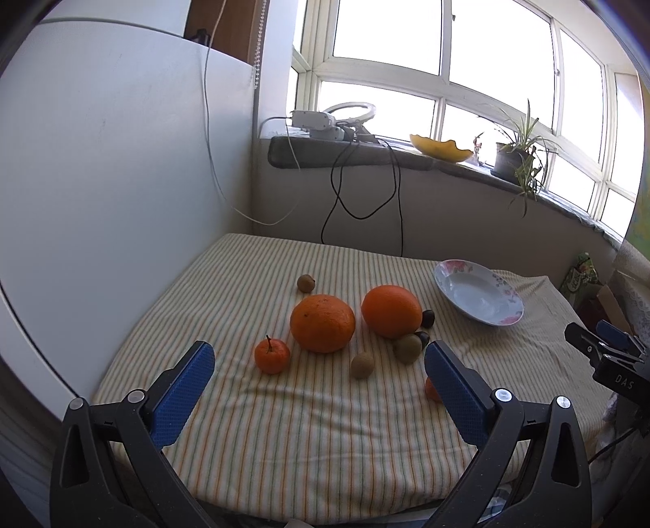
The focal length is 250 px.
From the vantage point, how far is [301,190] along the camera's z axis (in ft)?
2.03

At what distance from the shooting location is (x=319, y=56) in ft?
3.09

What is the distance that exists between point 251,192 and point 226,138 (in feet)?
0.68

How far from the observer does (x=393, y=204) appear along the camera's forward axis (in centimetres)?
61.1

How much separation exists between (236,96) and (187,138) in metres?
0.20

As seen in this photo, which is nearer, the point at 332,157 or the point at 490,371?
the point at 490,371

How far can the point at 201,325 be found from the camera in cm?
28.5

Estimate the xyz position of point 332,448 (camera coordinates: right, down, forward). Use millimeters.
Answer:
(10, 154, 176)

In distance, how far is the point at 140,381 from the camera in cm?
19.9

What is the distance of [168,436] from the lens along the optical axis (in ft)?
0.19

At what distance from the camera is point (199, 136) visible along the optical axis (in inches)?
13.62

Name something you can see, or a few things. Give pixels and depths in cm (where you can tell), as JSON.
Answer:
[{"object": "small mandarin", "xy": [271, 355], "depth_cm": 23.2}, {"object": "white panel", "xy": [102, 183]}, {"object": "small brown fruit", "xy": [306, 282], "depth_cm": 36.1}]

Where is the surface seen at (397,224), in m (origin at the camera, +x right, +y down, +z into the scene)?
(0.204, -0.121, 0.639)

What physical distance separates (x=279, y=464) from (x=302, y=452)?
23mm

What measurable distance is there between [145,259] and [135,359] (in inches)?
5.38

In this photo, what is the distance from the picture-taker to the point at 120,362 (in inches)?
8.30

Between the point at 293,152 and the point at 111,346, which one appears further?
the point at 293,152

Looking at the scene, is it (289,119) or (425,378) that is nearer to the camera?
(425,378)
